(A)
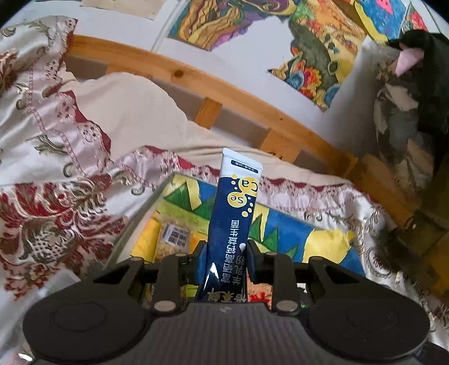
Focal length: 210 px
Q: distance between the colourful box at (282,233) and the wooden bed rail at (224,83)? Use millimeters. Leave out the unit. 364
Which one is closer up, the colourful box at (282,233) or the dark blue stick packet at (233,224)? dark blue stick packet
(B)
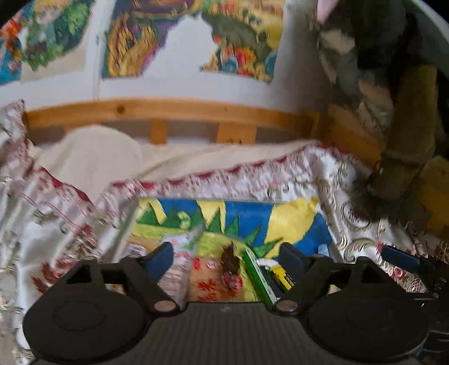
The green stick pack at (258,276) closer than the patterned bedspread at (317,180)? Yes
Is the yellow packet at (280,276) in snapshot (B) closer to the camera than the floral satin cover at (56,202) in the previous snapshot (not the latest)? No
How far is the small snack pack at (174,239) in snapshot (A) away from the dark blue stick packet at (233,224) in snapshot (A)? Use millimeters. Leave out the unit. 104
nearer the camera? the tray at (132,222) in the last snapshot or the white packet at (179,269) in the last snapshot white packet
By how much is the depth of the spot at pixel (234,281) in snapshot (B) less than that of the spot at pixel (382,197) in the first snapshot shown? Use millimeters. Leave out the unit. 257
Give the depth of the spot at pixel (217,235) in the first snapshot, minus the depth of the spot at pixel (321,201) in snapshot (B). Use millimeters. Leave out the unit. -296
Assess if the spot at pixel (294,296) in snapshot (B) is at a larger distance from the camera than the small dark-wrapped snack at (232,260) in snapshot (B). No
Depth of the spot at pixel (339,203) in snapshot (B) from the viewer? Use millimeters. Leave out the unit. 414
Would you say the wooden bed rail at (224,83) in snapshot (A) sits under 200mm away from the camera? No
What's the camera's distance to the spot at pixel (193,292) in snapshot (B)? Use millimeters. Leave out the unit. 246
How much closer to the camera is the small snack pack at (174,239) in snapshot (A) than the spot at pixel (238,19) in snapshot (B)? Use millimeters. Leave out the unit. 239
